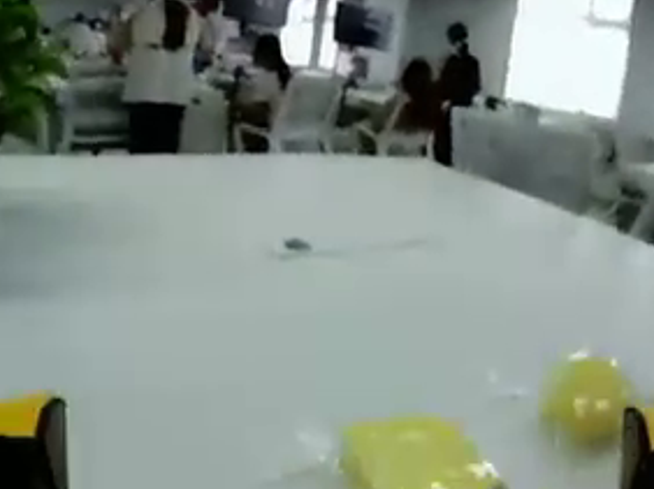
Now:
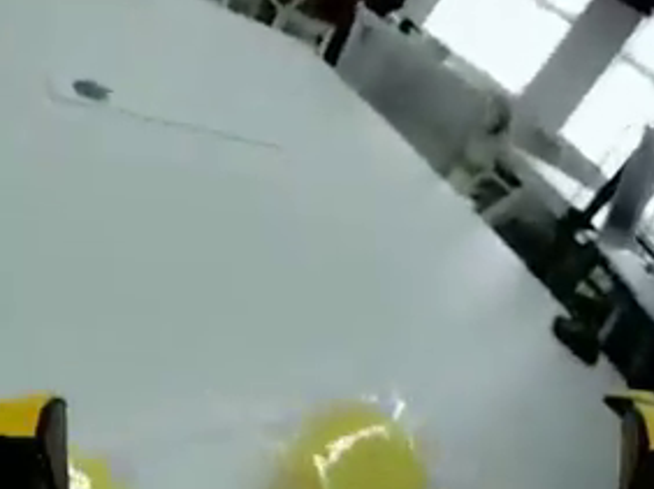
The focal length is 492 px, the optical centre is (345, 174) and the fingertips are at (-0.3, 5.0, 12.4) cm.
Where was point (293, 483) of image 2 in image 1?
[556, 412]
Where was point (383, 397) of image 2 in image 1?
[596, 355]
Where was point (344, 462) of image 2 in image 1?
[587, 393]
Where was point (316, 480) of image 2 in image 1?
[572, 407]
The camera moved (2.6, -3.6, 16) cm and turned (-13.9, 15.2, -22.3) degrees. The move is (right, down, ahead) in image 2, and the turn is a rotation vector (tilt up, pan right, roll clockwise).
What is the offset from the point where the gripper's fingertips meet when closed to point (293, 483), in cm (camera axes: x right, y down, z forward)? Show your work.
In image 1: (556, 412)
Lens distortion: large, but it has little effect on this depth
Without the rotation = (556, 412) rotated by (13.9, -15.2, 22.3) degrees = (337, 301)
Parallax in y = 301 - 483 = -182 px
Pixels from centre = 301 - 174 = 127 px
Depth = (focal length · move down - pixels from centre · move ahead) / parallax = (492 · (-3.6) - 127 · 16) / (-182) = (-1771.2 - 2032) / (-182) = -3803.2 / (-182) = 20.9 cm
Right of the camera ≈ -2.6 cm
Down from the camera ≈ 15.3 cm
Offset = (right, down, depth) - fingertips = (-2.6, 15.3, 20.9) - (-0.3, 5.0, 12.4) = (-2.3, 10.3, 8.5) cm
Between the fingers? no
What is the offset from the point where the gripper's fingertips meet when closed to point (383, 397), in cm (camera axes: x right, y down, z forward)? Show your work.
In image 1: (596, 355)
Lens distortion: too large to triangulate
Depth ≈ 34.5 cm
Right of the camera ≈ 2.9 cm
Down from the camera ≈ 16.9 cm
Offset = (right, down, depth) - fingertips = (2.9, 16.9, 34.5) - (-0.3, 5.0, 12.4) = (3.2, 11.9, 22.1) cm
Between the fingers? no
